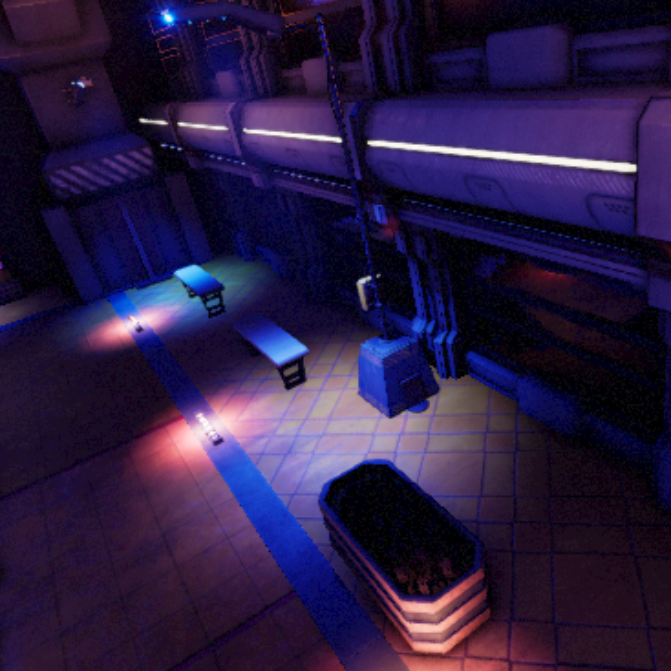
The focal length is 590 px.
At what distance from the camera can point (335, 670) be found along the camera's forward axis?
19.5ft

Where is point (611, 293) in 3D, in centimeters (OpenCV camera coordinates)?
(338, -51, 678)

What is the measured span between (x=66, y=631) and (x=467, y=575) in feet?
16.2

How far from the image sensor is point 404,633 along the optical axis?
586 centimetres

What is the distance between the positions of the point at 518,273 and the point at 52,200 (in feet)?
50.3

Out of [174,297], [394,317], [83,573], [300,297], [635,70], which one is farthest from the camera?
[174,297]

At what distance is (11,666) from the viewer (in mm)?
7078

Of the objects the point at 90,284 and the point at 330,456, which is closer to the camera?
the point at 330,456

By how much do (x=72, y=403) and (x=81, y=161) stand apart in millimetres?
8114

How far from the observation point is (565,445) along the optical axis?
26.0 feet

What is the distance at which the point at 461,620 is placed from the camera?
5702mm

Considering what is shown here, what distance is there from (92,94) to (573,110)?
1582 centimetres

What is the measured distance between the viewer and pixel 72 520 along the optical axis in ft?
30.2

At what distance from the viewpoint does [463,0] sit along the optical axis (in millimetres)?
7110

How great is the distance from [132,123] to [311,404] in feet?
48.2

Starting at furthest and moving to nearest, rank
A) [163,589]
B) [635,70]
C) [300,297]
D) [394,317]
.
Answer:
[300,297] > [394,317] > [163,589] > [635,70]

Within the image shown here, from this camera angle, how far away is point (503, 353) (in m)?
9.29

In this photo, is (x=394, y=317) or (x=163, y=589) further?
(x=394, y=317)

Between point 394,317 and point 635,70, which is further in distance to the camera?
point 394,317

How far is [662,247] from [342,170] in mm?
5594

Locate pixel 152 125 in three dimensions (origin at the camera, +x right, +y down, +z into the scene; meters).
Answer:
(-5.53, -6.53, 18.97)

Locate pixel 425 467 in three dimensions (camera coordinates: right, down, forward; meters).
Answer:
(1.32, 1.88, 8.26)

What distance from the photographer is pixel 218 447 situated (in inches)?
390
